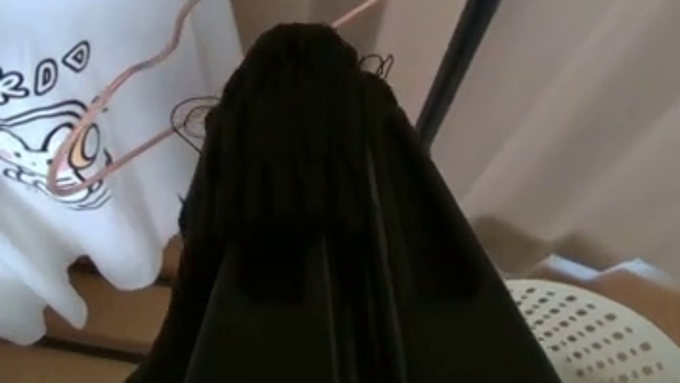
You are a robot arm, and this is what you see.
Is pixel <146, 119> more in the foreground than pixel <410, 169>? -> No
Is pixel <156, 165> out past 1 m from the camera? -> No
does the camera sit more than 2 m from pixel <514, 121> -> No
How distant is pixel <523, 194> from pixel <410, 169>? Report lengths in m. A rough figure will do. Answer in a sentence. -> The straight-line distance between pixel <410, 169> and pixel <523, 194> is 1.13 m.
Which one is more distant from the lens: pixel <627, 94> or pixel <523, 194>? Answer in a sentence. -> Depth comparison of pixel <627, 94> and pixel <523, 194>: the farther is pixel <523, 194>.
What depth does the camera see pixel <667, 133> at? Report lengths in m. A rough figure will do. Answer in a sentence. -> Along the camera's viewing axis, pixel <667, 133> is 0.95 m out.
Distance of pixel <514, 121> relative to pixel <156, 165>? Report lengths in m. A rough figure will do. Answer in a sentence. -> The distance separating pixel <156, 165> and pixel <514, 121> is roughly 0.54 m.
